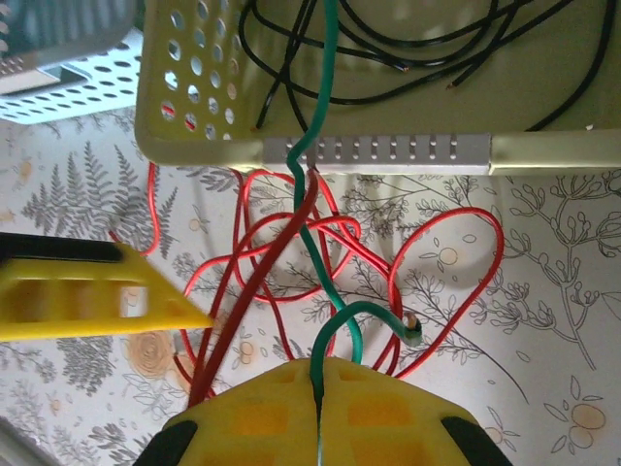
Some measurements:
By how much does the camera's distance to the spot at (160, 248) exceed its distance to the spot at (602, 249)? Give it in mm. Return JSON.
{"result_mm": 87}

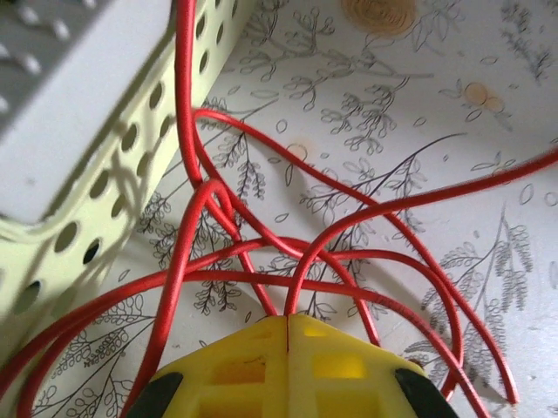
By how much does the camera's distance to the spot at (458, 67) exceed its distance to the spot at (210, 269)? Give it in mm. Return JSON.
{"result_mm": 46}

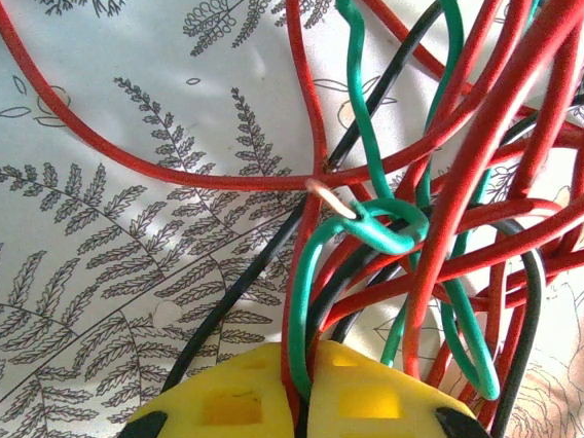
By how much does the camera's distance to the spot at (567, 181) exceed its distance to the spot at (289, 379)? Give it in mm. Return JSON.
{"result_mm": 31}

